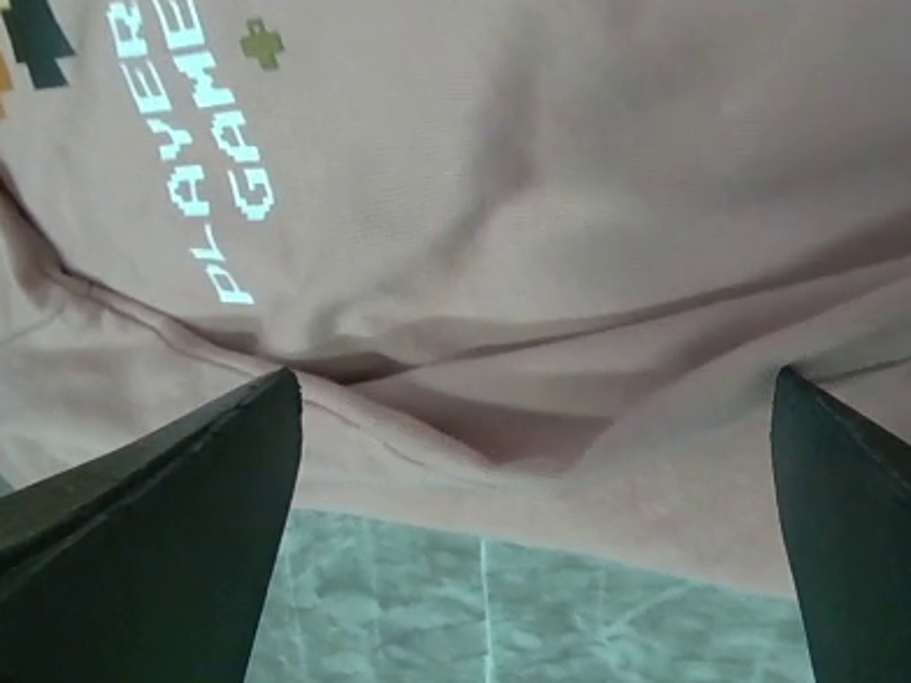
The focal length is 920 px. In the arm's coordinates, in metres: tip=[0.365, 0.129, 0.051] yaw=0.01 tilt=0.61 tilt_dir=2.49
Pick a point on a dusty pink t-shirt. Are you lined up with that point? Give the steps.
Dusty pink t-shirt: pixel (524, 87)
Spot straight below the gripper: (630, 293)
Gap right in the image ≈ -0.024 m
Gap up in the image ≈ 0.037 m
Image right, in the arm's axes = (cos(yaw), sin(yaw)) = (cos(0.01), sin(0.01)) = (1.000, 0.010)
Image up, in the arm's axes = (-sin(yaw), cos(yaw)) = (-0.010, 1.000)
Move = gap right × image right + gap up × image up = -0.024 × (1.000, 0.010) + 0.037 × (-0.010, 1.000) = (-0.024, 0.037) m
Goal = tip + move = (0.365, 0.129) + (-0.024, 0.037) = (0.341, 0.166) m
Distance to move = √((-0.024)² + 0.037²) = 0.044 m
Lined up (within 0.02 m)? 0.044 ≥ 0.02, so no
